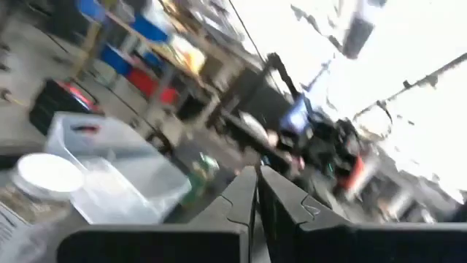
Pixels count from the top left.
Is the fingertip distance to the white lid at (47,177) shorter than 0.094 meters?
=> nope
